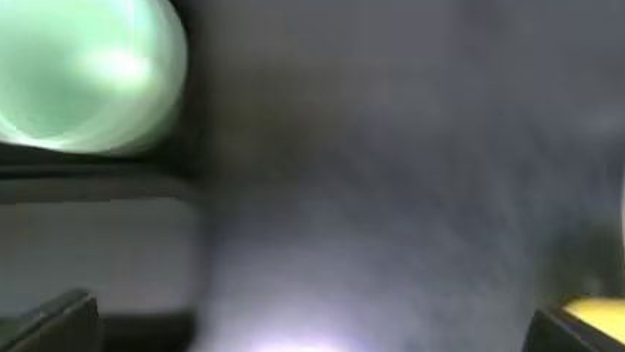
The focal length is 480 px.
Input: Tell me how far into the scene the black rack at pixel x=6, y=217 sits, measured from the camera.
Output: It's about 23.4 centimeters away.
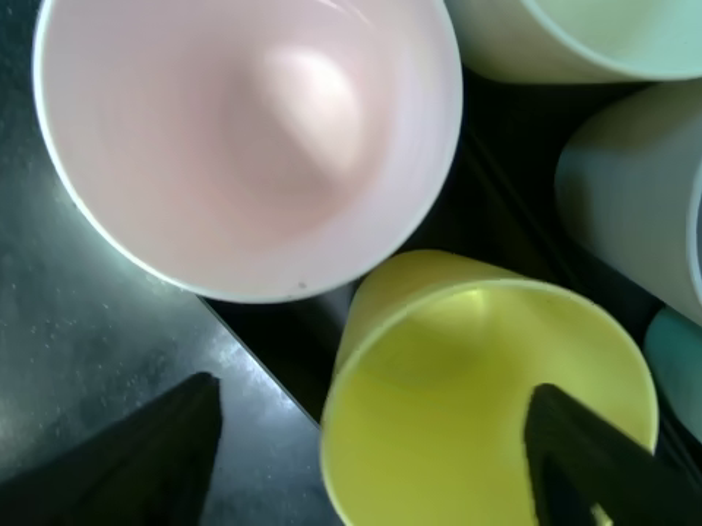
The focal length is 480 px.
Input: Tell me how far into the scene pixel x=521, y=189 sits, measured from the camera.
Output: It's about 17.6 centimeters away.
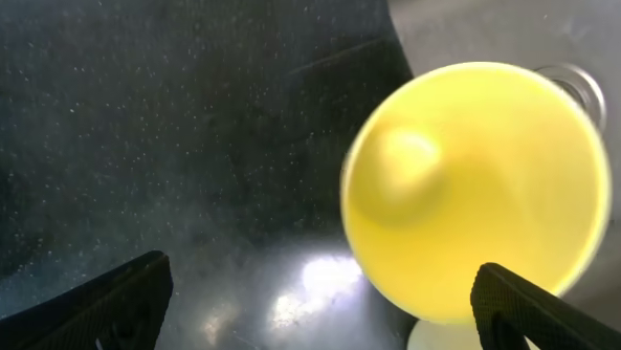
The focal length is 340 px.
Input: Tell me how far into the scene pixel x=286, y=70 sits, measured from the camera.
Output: It's about 17.8 centimeters away.
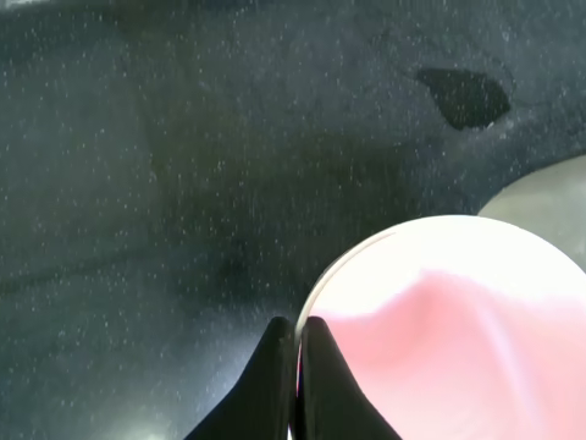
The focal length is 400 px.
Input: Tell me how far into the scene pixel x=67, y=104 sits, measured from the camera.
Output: It's about 16.4 centimeters away.
